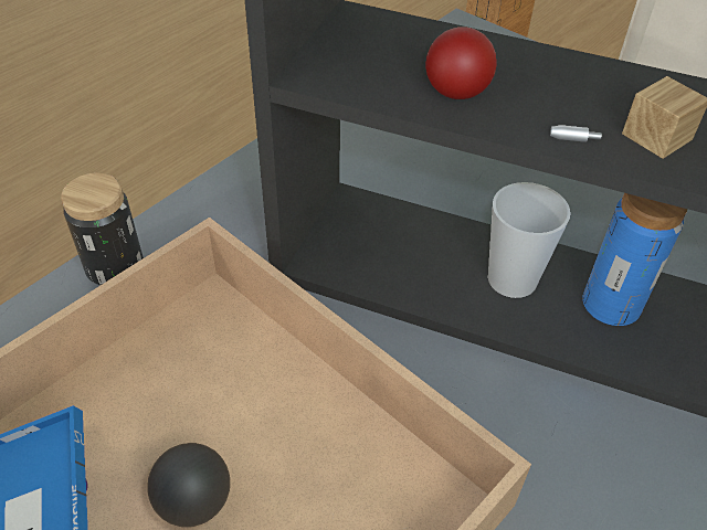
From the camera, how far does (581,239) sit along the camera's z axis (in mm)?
872

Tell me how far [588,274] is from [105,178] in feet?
1.693

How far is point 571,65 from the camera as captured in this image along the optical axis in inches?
26.08

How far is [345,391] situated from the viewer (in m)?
0.722

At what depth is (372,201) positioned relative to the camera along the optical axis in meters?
0.886

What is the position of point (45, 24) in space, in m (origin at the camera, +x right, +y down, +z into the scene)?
(-1.069, -0.835, 2.613)

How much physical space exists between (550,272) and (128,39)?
7.045 ft

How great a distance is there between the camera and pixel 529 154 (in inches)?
22.88

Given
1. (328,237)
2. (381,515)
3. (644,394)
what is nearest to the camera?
(381,515)

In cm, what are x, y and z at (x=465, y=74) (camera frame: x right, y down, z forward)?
(8.7, -14.8, 58.5)

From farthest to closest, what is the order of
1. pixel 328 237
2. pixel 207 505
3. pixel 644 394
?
pixel 328 237 → pixel 644 394 → pixel 207 505

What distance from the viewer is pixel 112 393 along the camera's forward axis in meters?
0.715

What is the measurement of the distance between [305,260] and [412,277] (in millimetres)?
118

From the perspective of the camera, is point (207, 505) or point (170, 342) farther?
point (170, 342)

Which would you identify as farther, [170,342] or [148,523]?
[170,342]

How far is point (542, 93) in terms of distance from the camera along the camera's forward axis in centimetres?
63.3

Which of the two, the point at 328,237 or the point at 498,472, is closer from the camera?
the point at 498,472

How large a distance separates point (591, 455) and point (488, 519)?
0.502 ft

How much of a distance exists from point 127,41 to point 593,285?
2206 mm

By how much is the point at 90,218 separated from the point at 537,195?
443 millimetres

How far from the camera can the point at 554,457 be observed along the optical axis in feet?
2.238

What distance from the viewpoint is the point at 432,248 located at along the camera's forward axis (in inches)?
32.87

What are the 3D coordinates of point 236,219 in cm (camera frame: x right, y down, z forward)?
(-13.7, -5.4, 88.3)
